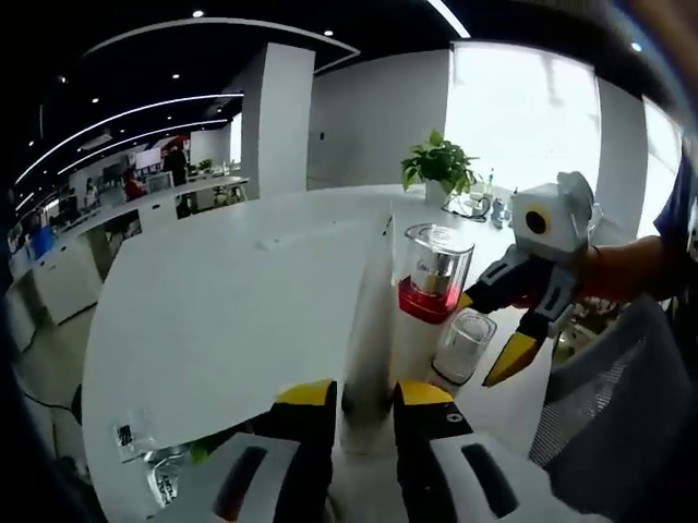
Operator: Given 29 centimeters, is the tall white bottle at (431, 286) nearer the camera than that? Yes or no?
Robot: Yes
Operator: For this image, is the white table at (218, 295) less than 70 centimeters away from the camera? Yes or no?
Robot: Yes
Operator: How much depth separates the point at (430, 311) from the potted plant at (438, 163)?
Robot: The difference in camera distance, the potted plant at (438, 163) minus the point at (430, 311), is 81.8 centimeters.
